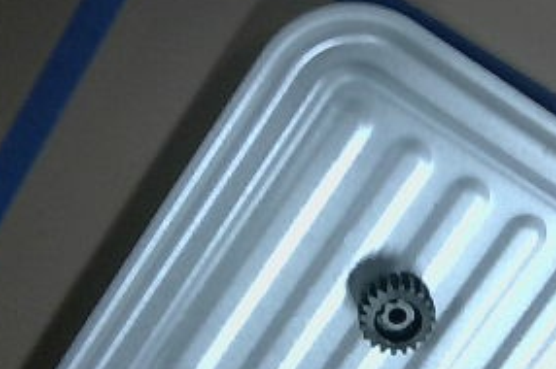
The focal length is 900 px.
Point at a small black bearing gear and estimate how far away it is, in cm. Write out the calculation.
Position in the image: (395, 305)
Endpoints: (396, 272), (396, 352)
Size in the image = 352 - 272 = 80 px
Real size ≈ 2.2 cm
Depth = focal length · real size / size in the image = 900 · 2.2 / 80 = 24.8 cm
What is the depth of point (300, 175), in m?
0.247
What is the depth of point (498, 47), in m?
0.246
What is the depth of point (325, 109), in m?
0.244
